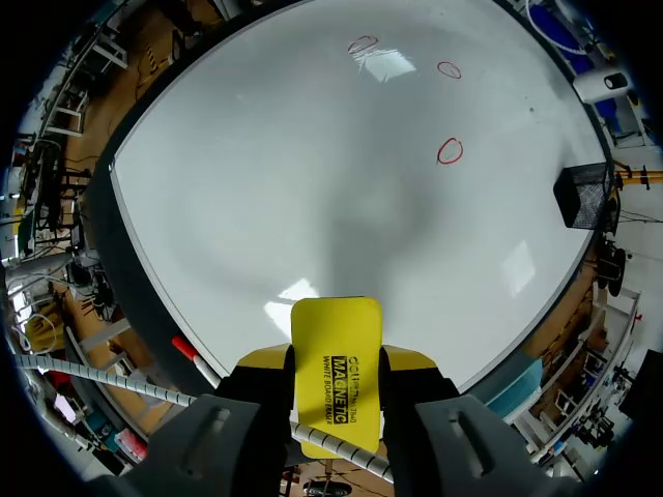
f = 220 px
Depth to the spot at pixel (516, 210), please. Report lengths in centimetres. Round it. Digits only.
19

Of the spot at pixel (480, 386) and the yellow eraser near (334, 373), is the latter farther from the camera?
no

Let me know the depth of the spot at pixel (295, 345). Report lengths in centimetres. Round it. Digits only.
10

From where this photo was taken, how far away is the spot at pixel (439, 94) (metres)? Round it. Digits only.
0.17

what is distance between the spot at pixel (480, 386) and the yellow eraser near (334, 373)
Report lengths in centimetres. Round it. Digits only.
28

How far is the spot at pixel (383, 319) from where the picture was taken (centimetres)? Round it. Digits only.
20

